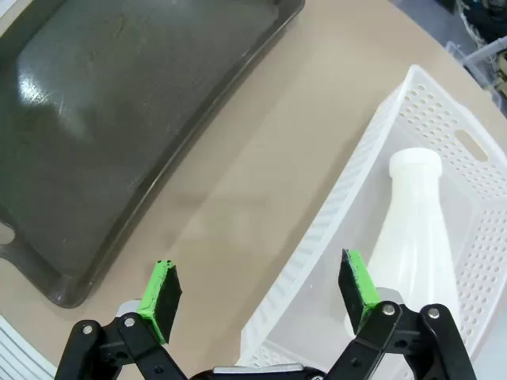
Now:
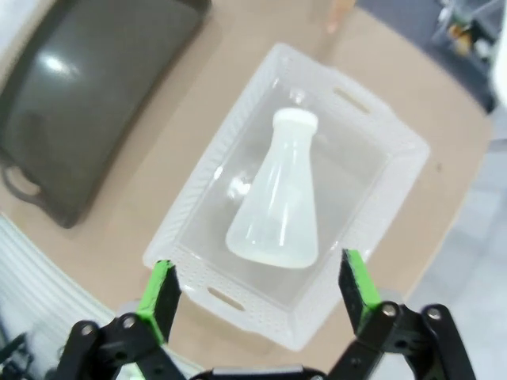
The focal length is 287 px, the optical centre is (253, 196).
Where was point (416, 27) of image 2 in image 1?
hidden
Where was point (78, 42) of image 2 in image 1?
[98, 23]
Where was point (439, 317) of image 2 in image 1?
on the gripper
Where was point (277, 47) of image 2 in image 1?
[411, 71]
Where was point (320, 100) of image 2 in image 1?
[428, 143]
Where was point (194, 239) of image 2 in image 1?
[275, 325]
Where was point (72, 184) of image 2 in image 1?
[71, 234]
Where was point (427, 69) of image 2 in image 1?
[494, 116]
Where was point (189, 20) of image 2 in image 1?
[267, 21]
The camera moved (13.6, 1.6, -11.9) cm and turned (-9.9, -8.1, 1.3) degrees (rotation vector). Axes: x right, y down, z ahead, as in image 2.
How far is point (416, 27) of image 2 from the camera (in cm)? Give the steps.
Same point in image 1: hidden, so can't triangulate
Depth ≈ 120.5 cm
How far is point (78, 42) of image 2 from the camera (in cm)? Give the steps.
Same point in image 1: (98, 23)
Lens distortion: too large to triangulate
Depth ≈ 34.9 cm
